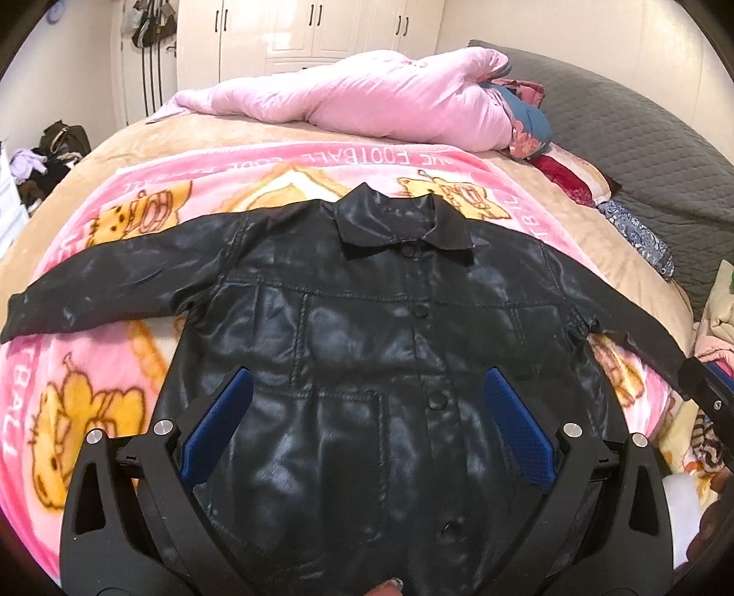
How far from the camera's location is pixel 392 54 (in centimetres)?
69.8

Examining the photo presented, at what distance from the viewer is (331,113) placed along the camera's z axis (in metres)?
0.750

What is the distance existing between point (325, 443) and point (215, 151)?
26.74 inches

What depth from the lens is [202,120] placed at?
888 mm

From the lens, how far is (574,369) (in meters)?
0.260

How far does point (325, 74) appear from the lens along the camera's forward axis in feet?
2.219

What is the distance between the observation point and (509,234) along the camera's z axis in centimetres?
41.3

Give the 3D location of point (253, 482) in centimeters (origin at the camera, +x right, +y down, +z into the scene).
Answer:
(-8.1, 13.6, 15.7)

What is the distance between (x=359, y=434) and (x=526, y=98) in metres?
1.712

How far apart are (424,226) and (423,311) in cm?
15.2

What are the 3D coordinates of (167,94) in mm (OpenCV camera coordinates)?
(-2078, -2064, 1824)

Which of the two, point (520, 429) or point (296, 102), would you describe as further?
point (296, 102)

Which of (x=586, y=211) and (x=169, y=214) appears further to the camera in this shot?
(x=586, y=211)

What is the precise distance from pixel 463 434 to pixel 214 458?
19.1 centimetres

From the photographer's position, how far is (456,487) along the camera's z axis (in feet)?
0.552

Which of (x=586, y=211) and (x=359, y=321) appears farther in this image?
(x=586, y=211)

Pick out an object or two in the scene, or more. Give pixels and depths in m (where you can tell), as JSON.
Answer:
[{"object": "pink duvet", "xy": [367, 101], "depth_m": 0.681}, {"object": "pink blanket", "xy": [103, 355]}]

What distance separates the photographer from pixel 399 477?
174 millimetres
